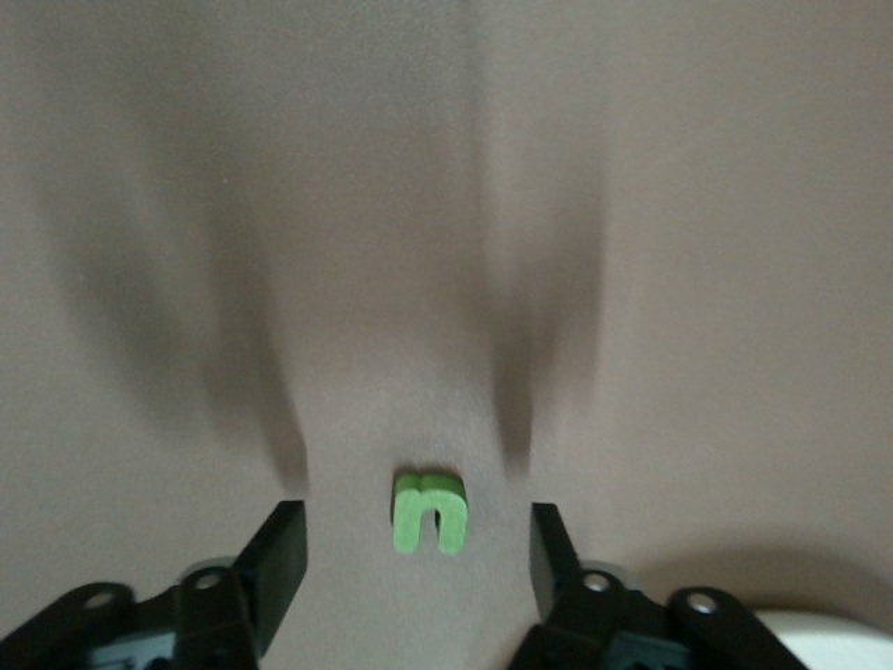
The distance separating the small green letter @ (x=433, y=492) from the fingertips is 1.7 cm.
